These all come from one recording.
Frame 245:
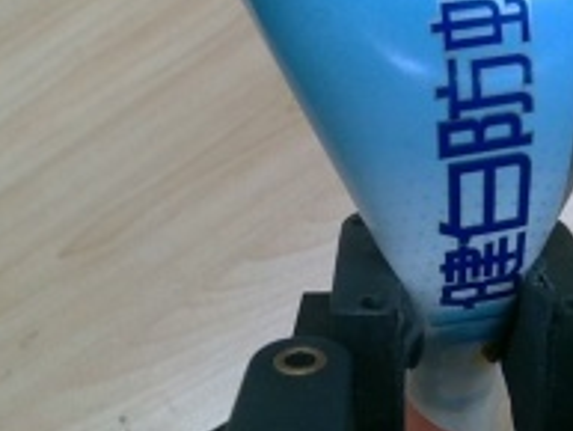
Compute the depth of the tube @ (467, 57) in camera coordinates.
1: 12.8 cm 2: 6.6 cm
2: 6.6 cm
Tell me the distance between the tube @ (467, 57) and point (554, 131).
1.4 cm
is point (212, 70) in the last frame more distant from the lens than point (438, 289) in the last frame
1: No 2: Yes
2: Yes
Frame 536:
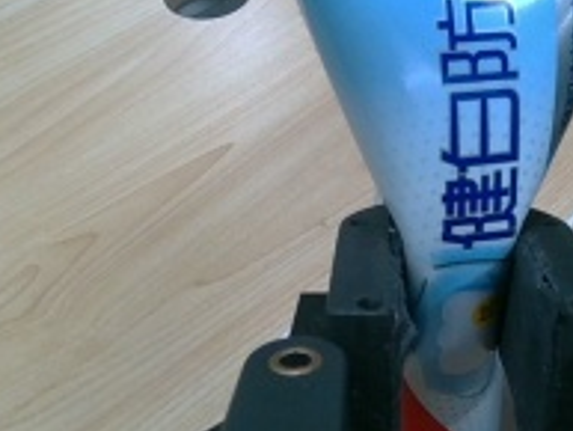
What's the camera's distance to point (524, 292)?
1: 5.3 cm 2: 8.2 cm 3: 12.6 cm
2: 8.2 cm
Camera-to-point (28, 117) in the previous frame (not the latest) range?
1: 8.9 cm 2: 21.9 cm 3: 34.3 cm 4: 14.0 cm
3: 34.3 cm
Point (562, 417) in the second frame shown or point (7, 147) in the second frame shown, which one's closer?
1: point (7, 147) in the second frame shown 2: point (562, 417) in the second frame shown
2: point (562, 417) in the second frame shown
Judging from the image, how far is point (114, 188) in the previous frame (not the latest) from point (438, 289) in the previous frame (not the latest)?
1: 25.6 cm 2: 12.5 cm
1: 25.6 cm
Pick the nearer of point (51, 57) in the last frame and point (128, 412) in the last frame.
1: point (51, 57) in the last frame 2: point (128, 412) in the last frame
2: point (128, 412) in the last frame
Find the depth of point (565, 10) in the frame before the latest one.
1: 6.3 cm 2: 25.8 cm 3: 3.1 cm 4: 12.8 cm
1: 6.3 cm
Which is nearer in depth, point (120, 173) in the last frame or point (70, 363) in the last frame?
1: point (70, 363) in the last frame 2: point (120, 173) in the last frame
1: point (70, 363) in the last frame
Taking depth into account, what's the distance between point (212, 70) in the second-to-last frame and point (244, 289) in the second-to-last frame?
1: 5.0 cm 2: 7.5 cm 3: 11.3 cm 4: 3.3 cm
3: 11.3 cm
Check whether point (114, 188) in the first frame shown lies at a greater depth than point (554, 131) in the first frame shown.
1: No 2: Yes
2: Yes
